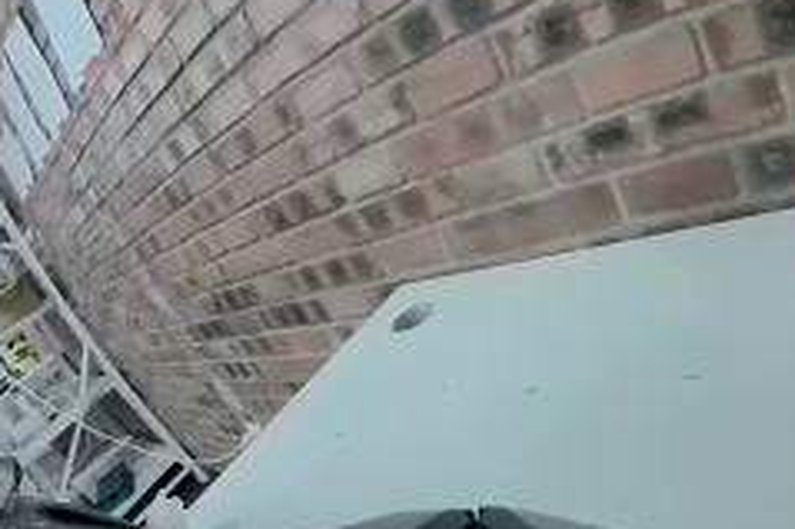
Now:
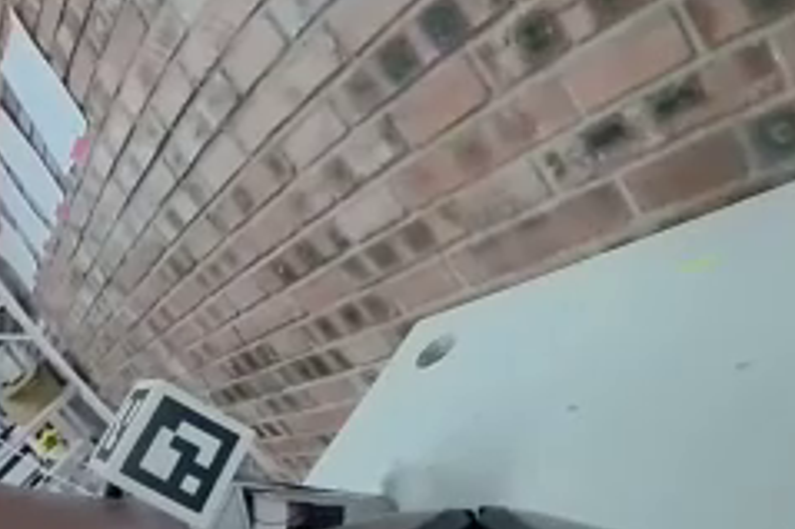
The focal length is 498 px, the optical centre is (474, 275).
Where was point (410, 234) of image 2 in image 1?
[405, 201]
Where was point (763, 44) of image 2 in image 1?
[772, 75]
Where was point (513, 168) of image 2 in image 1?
[514, 152]
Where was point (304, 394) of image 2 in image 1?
[279, 339]
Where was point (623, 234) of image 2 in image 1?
[610, 233]
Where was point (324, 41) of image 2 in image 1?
[348, 1]
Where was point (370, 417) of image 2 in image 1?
[339, 372]
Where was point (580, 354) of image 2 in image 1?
[547, 341]
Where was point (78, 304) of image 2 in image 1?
[68, 221]
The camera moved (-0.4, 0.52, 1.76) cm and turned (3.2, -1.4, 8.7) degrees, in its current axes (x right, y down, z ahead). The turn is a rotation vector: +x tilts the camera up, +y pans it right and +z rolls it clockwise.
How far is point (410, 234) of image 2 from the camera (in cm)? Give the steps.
In image 1: (405, 201)
Lens distortion: small
With the camera's turn undone = (405, 201) rotated by (-3.2, 1.4, -8.7) degrees = (410, 240)
Shift in y = 240 - 234 = 6 px, too small to triangulate
Estimated depth: about 62.7 cm
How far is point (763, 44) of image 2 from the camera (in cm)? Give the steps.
In image 1: (772, 75)
Lens distortion: too large to triangulate
Estimated depth: about 36.1 cm
